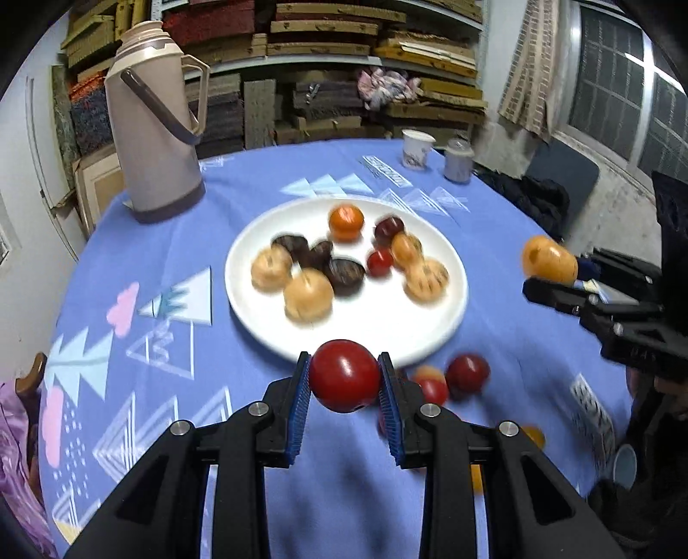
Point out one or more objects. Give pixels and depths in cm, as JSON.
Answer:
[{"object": "glossy red tomato", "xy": [345, 375], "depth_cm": 10.0}, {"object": "white plate", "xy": [452, 318], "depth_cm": 22.9}, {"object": "blue patterned tablecloth", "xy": [267, 181], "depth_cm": 46.9}, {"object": "dark red plum", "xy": [467, 373], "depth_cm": 18.9}]

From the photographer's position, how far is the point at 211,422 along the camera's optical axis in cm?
18.0

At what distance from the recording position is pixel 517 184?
1048 mm

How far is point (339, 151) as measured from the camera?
0.601 m

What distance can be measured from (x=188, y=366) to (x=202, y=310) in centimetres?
6.8

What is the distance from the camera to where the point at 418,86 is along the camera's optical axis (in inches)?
44.04

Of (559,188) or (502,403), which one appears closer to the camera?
(502,403)

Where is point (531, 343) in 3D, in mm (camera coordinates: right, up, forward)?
(216, -58, 247)

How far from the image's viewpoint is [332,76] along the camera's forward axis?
106.5 cm

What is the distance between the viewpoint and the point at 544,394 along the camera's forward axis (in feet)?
0.662

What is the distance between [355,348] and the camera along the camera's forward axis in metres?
0.110

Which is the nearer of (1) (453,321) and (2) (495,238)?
(1) (453,321)

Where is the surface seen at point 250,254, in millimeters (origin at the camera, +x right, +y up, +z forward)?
(-108, 44, 287)

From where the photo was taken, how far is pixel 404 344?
0.765 feet

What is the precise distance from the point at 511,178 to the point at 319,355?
4.926 feet

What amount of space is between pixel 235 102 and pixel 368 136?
0.767m

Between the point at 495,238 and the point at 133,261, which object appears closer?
the point at 133,261

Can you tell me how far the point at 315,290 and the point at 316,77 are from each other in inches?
55.00
